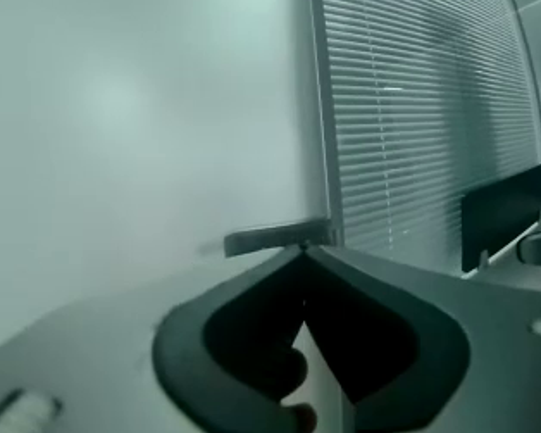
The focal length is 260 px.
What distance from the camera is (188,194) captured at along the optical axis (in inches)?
17.62

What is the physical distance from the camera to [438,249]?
0.66 metres

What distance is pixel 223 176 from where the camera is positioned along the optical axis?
45.8 centimetres

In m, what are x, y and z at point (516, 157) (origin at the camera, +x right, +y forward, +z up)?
(0.965, 0.760, 0.151)

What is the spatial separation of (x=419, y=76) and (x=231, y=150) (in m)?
0.54

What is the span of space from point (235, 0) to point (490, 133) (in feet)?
2.98

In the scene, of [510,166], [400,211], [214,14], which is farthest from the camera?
[510,166]

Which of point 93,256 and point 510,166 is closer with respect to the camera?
point 93,256

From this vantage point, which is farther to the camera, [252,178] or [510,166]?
[510,166]

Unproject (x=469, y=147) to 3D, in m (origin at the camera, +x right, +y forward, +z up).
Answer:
(0.616, 0.653, 0.172)

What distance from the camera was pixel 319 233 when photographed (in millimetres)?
443

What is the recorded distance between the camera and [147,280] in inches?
18.08

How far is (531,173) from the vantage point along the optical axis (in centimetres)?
71.2

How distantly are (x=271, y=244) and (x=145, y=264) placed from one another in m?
0.22

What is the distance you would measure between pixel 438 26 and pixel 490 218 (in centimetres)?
62.2

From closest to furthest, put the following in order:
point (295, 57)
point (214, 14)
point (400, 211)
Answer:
1. point (214, 14)
2. point (295, 57)
3. point (400, 211)

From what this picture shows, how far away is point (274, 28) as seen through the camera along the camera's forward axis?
0.42 meters

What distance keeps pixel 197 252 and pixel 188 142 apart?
0.19 metres

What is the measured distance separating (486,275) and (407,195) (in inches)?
13.80

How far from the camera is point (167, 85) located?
1.302 ft

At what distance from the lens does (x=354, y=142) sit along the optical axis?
524 millimetres

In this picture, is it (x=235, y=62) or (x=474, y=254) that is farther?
(x=474, y=254)

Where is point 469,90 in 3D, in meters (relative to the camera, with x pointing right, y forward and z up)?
(0.648, 0.623, 0.361)
